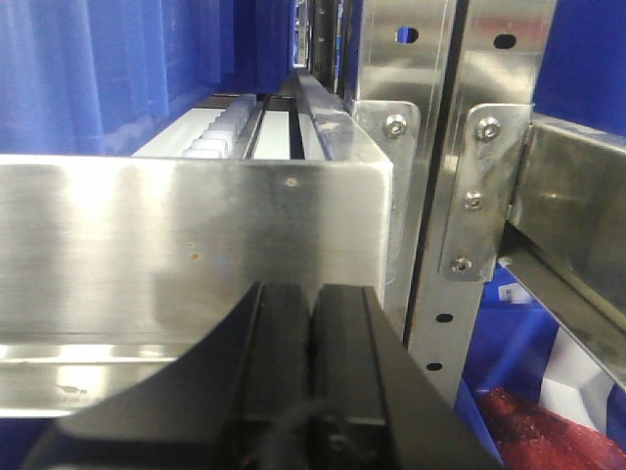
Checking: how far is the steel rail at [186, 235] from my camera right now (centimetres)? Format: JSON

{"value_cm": 15.9}

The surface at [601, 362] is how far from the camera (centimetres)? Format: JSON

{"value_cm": 26.8}

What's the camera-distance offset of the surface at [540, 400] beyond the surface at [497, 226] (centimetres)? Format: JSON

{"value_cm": 66.1}

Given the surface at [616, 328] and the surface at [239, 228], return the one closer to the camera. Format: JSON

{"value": "surface at [239, 228]"}

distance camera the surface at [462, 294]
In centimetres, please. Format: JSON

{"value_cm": 32.9}

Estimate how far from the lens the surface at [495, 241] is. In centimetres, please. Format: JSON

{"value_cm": 31.8}

